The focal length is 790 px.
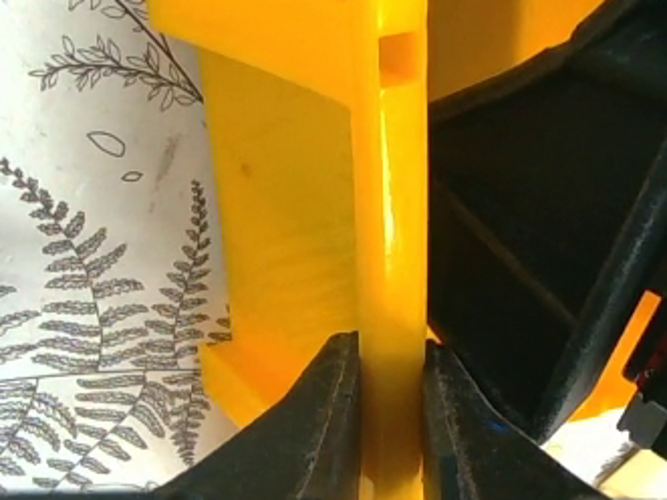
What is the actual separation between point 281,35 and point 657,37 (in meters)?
0.06

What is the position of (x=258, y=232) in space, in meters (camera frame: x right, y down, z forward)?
(-0.015, -0.004, 0.170)

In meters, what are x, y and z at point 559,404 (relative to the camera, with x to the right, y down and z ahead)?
(0.037, 0.025, 0.126)

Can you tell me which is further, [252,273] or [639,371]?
[252,273]

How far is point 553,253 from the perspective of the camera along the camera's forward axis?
0.13 metres

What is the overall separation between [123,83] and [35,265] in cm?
4.2

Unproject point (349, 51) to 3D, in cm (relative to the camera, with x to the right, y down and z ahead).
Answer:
(0.2, -2.7, 10.8)

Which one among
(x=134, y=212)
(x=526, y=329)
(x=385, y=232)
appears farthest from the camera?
(x=134, y=212)

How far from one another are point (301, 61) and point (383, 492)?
73 millimetres

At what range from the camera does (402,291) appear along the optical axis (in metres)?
0.12

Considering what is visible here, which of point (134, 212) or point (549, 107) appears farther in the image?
point (134, 212)

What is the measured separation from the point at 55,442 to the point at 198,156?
74mm

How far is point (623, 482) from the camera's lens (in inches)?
13.85

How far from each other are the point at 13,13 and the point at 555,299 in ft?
0.36

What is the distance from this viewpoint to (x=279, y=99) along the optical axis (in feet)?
0.47

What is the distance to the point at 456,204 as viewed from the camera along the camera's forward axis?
145 millimetres

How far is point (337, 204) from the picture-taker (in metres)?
0.14

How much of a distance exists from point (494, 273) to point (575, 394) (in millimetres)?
27

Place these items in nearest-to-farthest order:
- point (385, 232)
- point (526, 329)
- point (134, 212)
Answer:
point (385, 232) → point (526, 329) → point (134, 212)

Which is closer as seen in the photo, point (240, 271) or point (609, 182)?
point (609, 182)

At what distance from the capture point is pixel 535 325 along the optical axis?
0.451 feet

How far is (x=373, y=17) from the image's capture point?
3.99 inches

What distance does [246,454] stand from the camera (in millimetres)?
91
